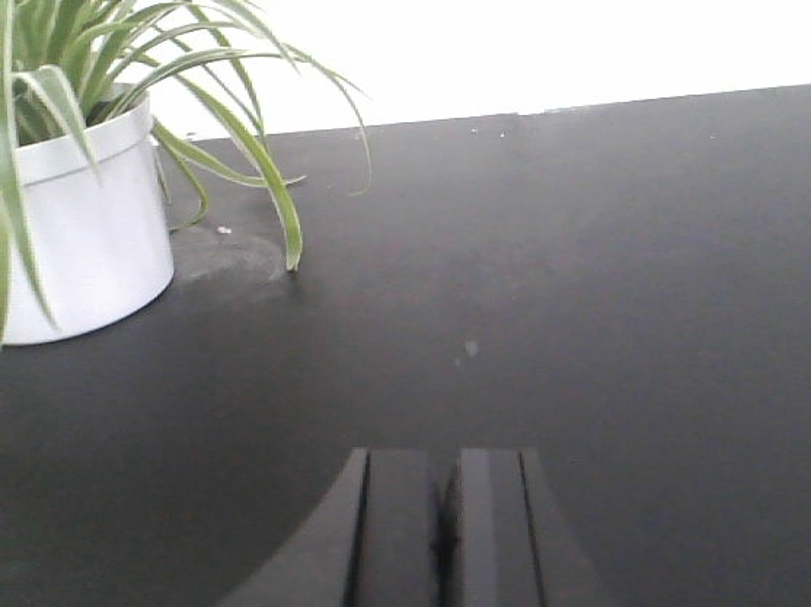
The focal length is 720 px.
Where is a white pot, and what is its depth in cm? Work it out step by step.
Location: (98, 232)
Edge pixels: (63, 138), (92, 329)
Span in pixels = √((92 − 63)² + (329 − 138)²) = 193 px
Actual span ≈ 12.5 cm
Depth = focal length × actual span / span in pixels = 720 × 12.5 / 193 = 46.6 cm
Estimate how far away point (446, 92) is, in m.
0.846
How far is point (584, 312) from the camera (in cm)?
44.8
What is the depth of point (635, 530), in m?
0.292
